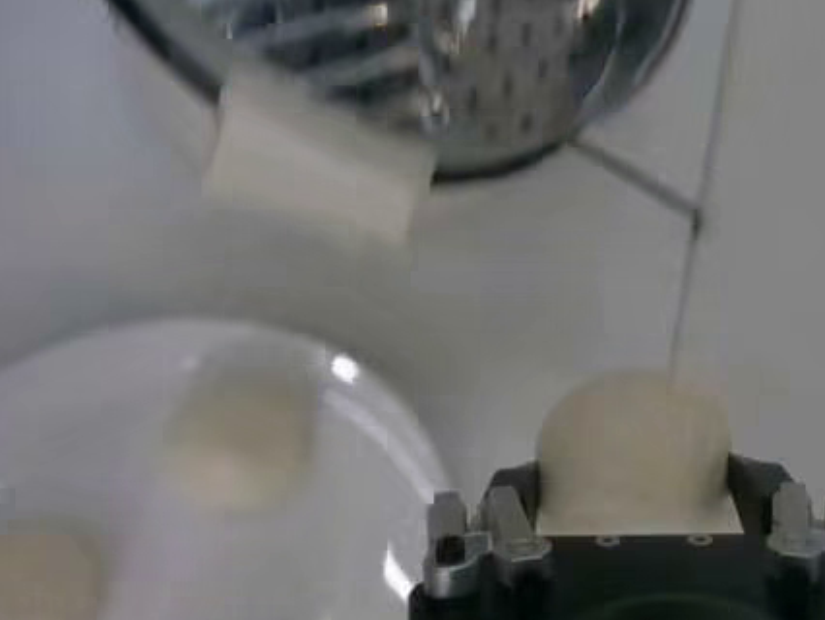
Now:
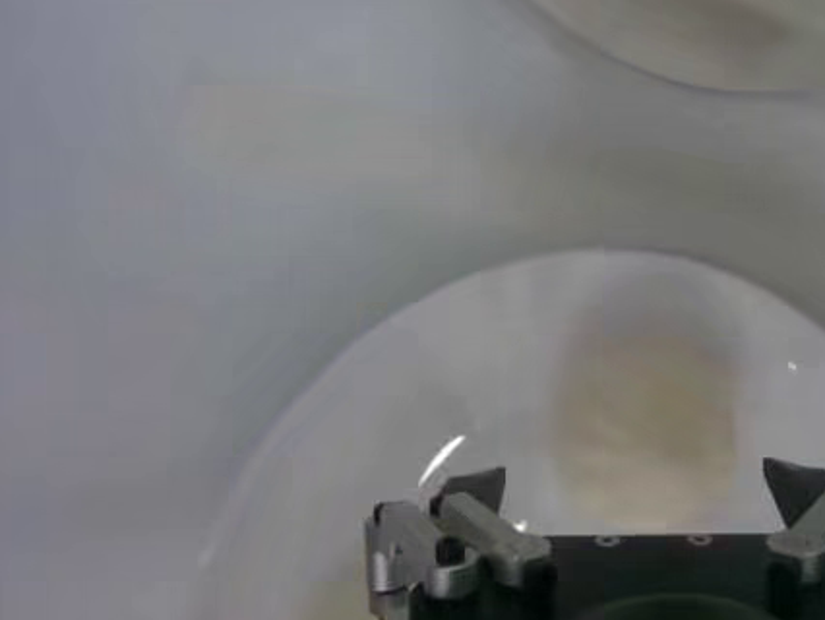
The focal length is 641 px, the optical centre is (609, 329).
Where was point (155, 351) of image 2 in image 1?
out of view
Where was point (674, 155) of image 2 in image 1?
[301, 257]
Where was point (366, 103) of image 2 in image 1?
[57, 199]
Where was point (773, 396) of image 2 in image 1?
[349, 422]
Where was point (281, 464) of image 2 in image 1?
out of view
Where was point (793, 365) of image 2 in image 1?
[364, 402]
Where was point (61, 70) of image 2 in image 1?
out of view
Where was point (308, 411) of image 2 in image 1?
out of view
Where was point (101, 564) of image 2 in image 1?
out of view
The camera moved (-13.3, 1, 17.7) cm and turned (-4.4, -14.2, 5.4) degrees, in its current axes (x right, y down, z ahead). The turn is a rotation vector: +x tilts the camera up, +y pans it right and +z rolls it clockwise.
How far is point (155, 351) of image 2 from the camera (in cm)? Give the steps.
Same point in image 1: out of view, so can't triangulate
Depth ≈ 23.0 cm
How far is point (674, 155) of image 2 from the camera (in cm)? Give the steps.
Same point in image 1: (301, 257)
Lens distortion: small
Corrected for the turn = (301, 257) rotated by (4.4, 14.2, -5.4) degrees = (470, 235)
Disparity in x = 470 − 674 = -204 px
Pixels from centre = 470 − 609 = -139 px
Depth = (focal length × move right − pixels from centre × move ahead) ÷ disparity = (641 × (-13.3) − (-139) × 17.7) ÷ (-204) = (-8525.3 − (-2460.3)) ÷ (-204) = -6065 ÷ (-204) = 29.7 cm
